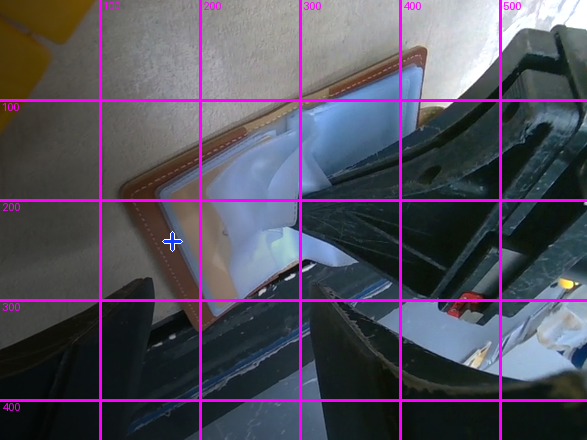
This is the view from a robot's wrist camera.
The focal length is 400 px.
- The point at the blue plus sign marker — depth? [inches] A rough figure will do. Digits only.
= 7
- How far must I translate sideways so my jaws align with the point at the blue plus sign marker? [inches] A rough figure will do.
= 1 left
